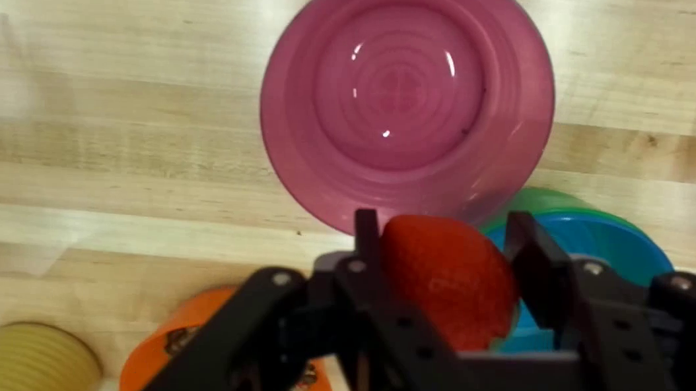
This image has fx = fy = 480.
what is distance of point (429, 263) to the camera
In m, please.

0.139 metres

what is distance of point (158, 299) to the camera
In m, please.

0.306 metres

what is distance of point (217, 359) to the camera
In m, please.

0.090 metres

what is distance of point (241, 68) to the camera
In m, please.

0.239 metres

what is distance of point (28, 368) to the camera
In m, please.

0.286 metres

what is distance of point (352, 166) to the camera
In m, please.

0.251 metres

